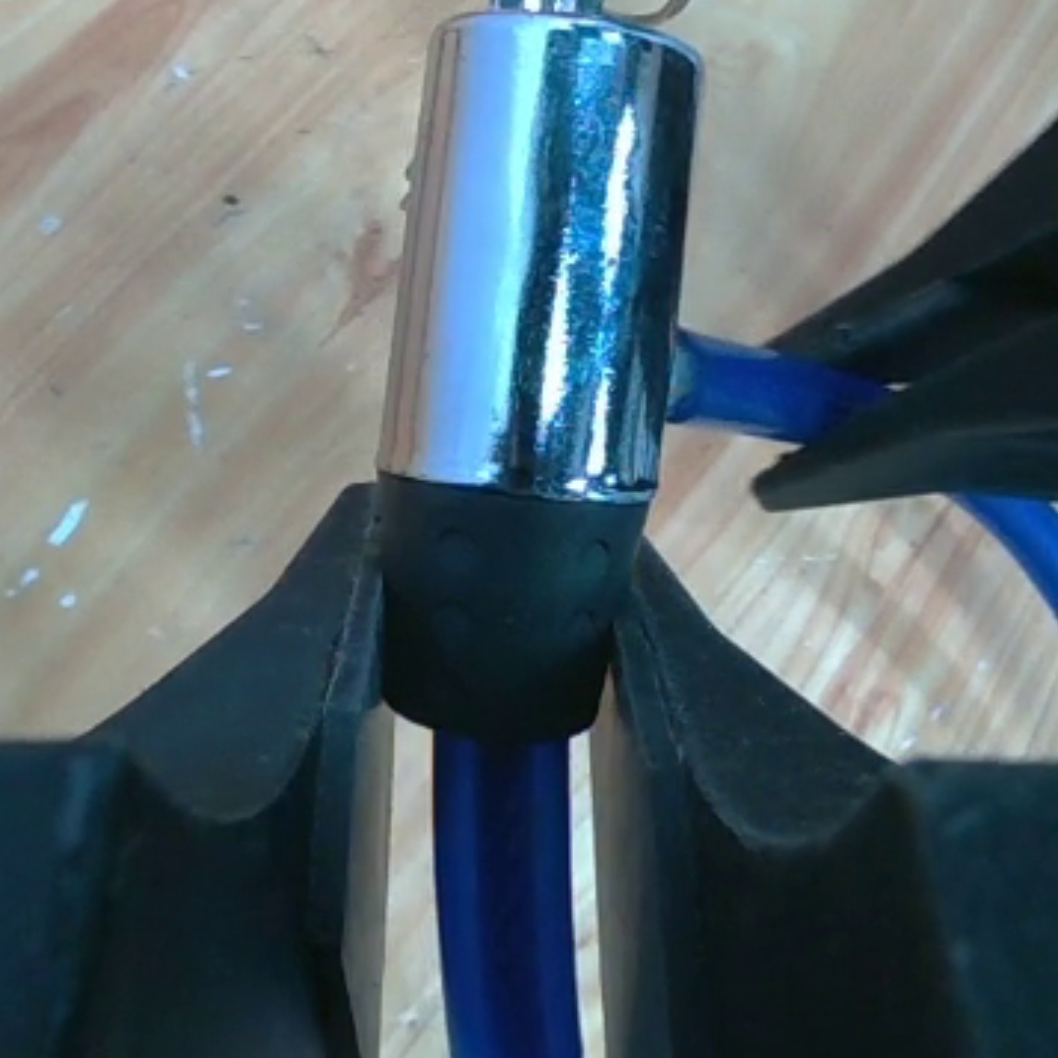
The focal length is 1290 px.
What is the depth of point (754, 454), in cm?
28.0
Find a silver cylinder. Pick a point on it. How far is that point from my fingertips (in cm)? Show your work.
Where the fingertips would meet: pixel (517, 543), depth ≈ 14.9 cm
Silver cylinder: pixel (531, 368), depth ≈ 10.3 cm
Forward = object depth - fingertip depth = 10.3 - 14.9 = -4.6 cm
Right of the fingertips ≈ 0.1 cm
Down from the fingertips ≈ -2.0 cm
Distance = √(forward² + right² + down²) = √((-4.6)² + 0.1² + (-2.0)²) = 5.0 cm
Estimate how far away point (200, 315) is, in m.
0.239
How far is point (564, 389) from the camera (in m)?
0.104
